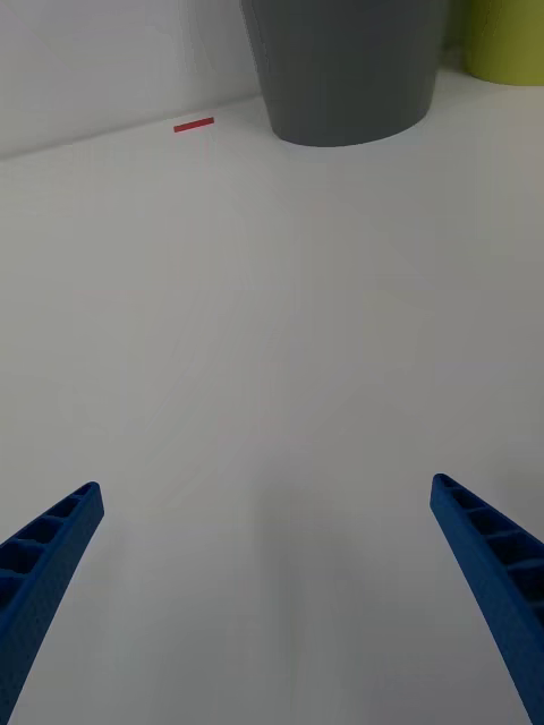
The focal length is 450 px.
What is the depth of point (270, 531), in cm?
17.9
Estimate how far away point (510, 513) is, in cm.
16.8
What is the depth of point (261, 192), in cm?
36.6
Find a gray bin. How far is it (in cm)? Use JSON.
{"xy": [340, 68], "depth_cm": 35.0}
